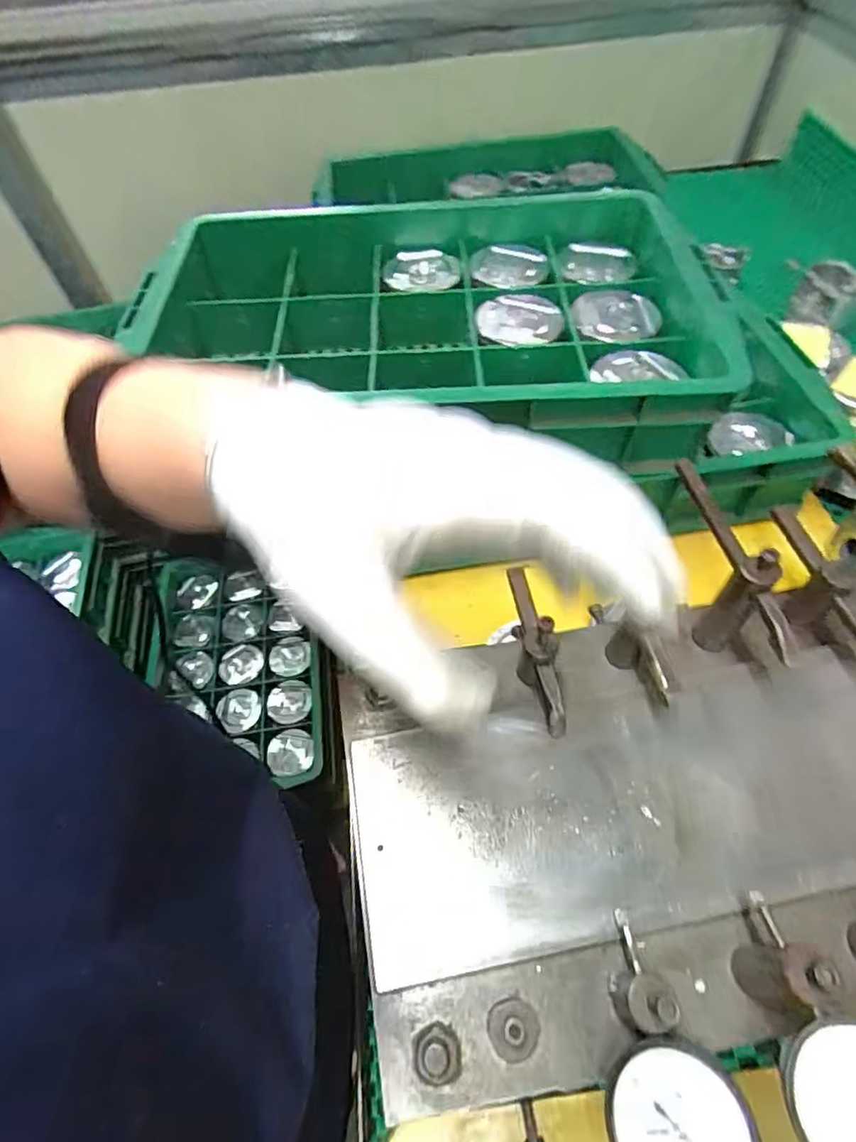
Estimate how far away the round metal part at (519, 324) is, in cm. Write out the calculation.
Endpoints: (475, 323), (564, 319)
Actual size: about 8.6 cm
Size in pixels = sqrt((564 - 475)^2 + (323 - 319)^2) = 89 px
Focal length: about 550 px
Distance = focal length * actual size / size in pixels = 550 * 8.6 / 89 = 53.1 cm
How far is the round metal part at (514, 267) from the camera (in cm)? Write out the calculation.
Endpoints: (469, 267), (549, 267)
Actual size: about 8.5 cm
Size in pixels = 549 - 469 = 80 px
Distance = focal length * actual size / size in pixels = 550 * 8.5 / 80 = 58.4 cm
